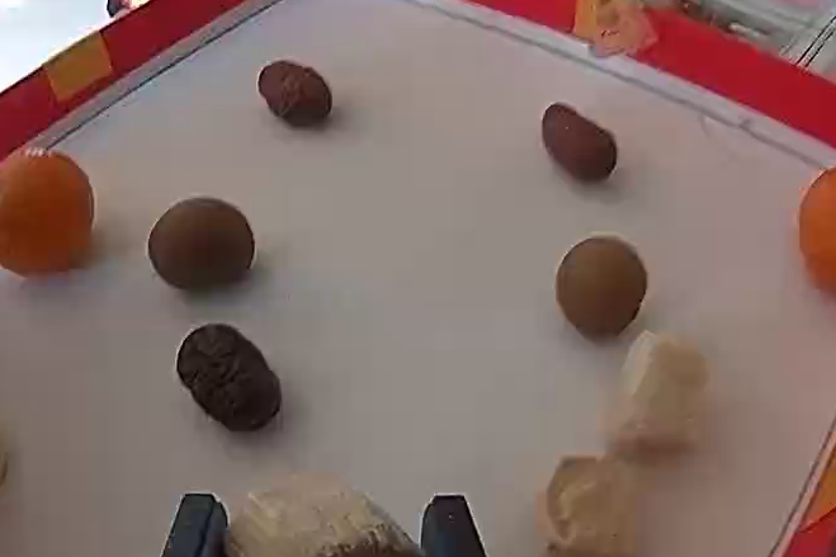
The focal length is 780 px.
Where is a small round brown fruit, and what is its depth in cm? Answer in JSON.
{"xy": [202, 244], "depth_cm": 19.2}
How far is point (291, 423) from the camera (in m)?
0.17
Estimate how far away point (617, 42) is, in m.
0.24
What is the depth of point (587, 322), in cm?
17.2
